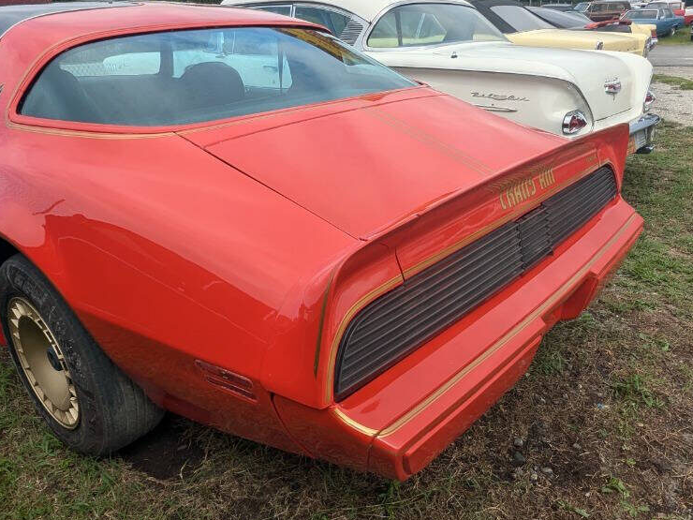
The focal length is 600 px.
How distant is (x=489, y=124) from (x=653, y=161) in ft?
13.1

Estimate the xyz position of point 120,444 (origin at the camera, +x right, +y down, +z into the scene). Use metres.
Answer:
(-0.72, 0.59, 1.89)

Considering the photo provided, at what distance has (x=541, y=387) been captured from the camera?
2.31m

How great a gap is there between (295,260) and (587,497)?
1192 millimetres

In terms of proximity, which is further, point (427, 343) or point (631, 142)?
point (631, 142)

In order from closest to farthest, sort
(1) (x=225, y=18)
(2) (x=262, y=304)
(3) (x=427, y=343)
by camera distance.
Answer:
(2) (x=262, y=304), (3) (x=427, y=343), (1) (x=225, y=18)

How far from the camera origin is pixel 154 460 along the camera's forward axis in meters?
1.99

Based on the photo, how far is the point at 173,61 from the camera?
7.10ft

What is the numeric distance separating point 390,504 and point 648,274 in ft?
7.19

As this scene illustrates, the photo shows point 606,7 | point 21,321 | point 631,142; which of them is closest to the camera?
point 21,321

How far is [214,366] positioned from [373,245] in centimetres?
47

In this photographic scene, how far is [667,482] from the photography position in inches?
72.1

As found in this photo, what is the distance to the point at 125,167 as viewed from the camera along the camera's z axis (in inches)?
64.7

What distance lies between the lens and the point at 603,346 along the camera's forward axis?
2590 millimetres

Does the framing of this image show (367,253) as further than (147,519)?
No

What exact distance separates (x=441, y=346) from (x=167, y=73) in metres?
1.33

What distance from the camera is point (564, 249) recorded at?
2.04m

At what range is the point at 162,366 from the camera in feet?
5.05

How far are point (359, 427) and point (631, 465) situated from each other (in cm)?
111

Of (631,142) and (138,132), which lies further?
(631,142)

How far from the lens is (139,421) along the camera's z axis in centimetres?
188

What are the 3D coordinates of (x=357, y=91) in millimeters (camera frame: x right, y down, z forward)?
(41, -656, 2335)

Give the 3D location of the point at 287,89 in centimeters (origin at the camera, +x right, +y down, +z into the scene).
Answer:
(-22, -64, 224)
